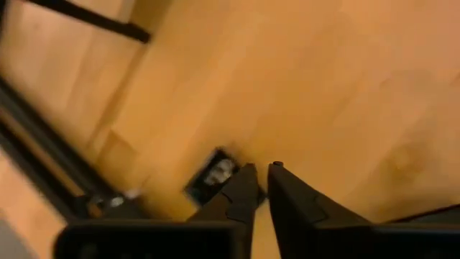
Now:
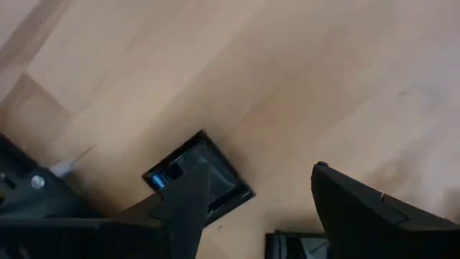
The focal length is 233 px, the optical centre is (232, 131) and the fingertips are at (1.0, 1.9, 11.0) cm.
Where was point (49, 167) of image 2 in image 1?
[124, 192]
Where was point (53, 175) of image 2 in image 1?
[127, 197]
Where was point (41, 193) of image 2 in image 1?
[117, 210]
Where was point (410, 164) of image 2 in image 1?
[428, 144]
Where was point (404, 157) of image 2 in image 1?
[413, 139]
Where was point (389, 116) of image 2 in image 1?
[381, 103]
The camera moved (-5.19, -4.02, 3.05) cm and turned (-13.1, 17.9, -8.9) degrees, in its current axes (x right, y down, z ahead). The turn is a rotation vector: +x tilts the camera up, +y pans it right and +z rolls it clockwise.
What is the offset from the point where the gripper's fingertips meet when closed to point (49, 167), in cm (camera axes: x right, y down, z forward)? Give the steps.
Match in image 1: (124, 192)
Lens distortion: small
With the camera's turn undone = (124, 192) rotated by (13.1, -17.9, 8.9) degrees = (16, 118)
Shift in y = 118 − 167 = -49 px
Pixels from centre = 118 − 131 = -13 px
Depth = (focal length × move down − pixels from centre × move ahead) ÷ shift = (233 × (-4.02) − (-13) × 3.05) ÷ (-49) = (-936.66 − (-39.65)) ÷ (-49) = -897.01 ÷ (-49) = 18.3 cm
Right of the camera ≈ -14.6 cm
Down from the camera ≈ 2.9 cm
Offset = (right, down, depth) − fingertips = (-14.6, 2.9, 18.3) − (1.0, 1.9, 11.0) = (-15.6, 1.0, 7.3) cm
Between the fingers? no
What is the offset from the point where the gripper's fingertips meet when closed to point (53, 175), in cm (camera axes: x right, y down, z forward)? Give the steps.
Match in image 1: (127, 197)
Lens distortion: small
With the camera's turn undone = (127, 197) rotated by (13.1, -17.9, 8.9) degrees = (20, 124)
Shift in y = 124 − 175 = -51 px
Pixels from centre = 124 − 131 = -7 px
Depth = (focal length × move down − pixels from centre × move ahead) ÷ shift = (233 × (-4.02) − (-7) × 3.05) ÷ (-51) = (-936.66 − (-21.35)) ÷ (-51) = -915.31 ÷ (-51) = 17.9 cm
Right of the camera ≈ -13.9 cm
Down from the camera ≈ 3.4 cm
Offset = (right, down, depth) − fingertips = (-13.9, 3.4, 17.9) − (1.0, 1.9, 11.0) = (-14.9, 1.5, 6.9) cm
Between the fingers? no
